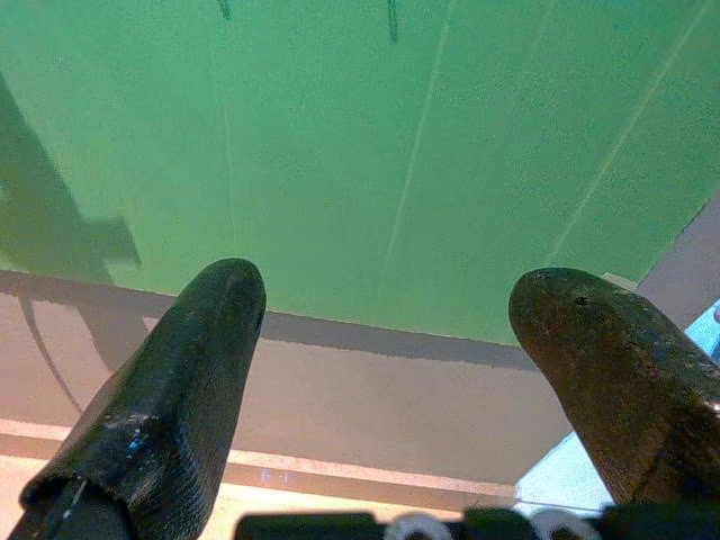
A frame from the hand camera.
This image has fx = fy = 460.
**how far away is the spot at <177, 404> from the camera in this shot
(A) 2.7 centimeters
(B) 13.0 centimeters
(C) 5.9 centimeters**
(C)

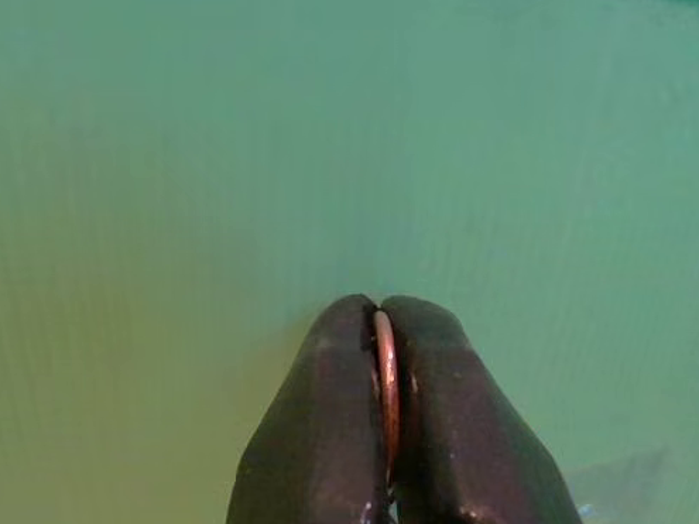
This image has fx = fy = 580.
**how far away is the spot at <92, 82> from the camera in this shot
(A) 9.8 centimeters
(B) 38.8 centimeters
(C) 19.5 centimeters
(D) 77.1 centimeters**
(A)

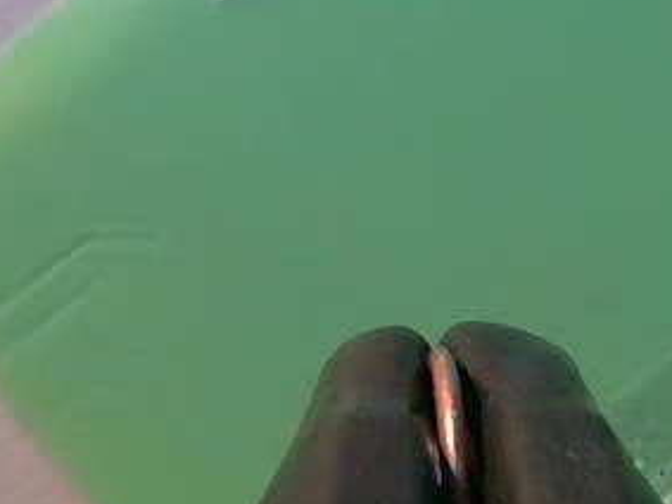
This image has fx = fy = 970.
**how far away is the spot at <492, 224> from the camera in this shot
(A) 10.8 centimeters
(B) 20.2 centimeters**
(B)

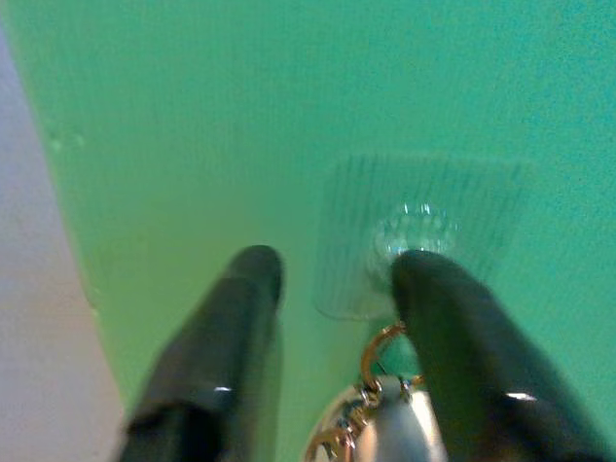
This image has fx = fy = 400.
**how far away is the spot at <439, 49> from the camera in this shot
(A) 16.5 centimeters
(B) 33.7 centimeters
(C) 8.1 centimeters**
(C)

